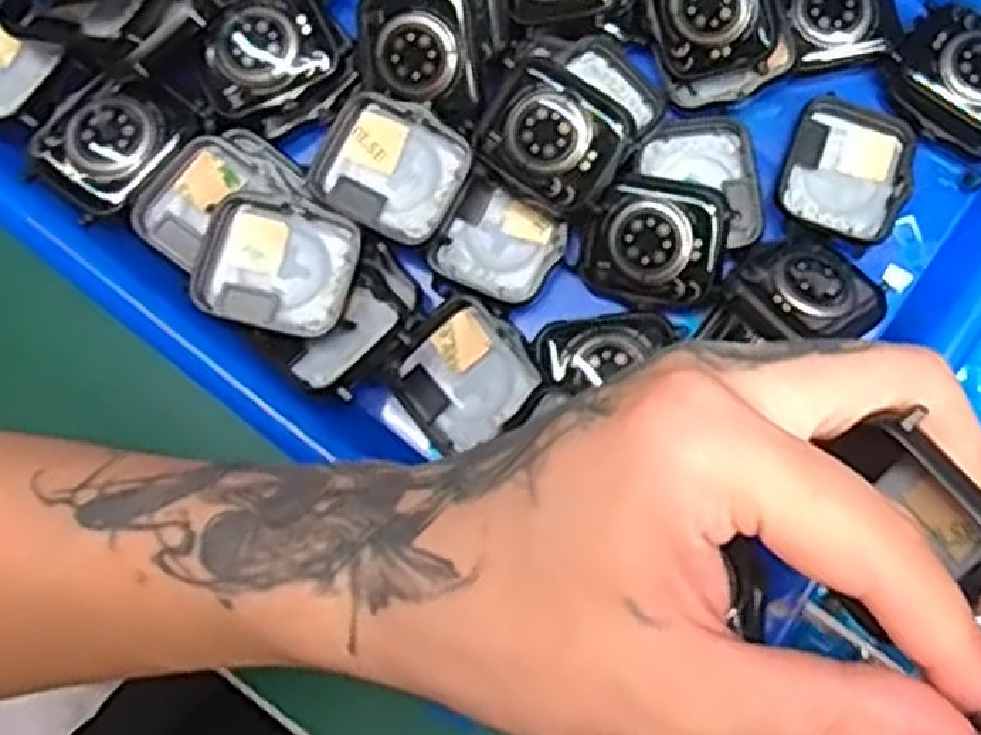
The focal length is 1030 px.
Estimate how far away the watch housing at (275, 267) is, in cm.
29.5
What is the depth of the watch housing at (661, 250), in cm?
30.7
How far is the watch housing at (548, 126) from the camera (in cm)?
30.3
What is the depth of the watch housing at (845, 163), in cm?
32.3
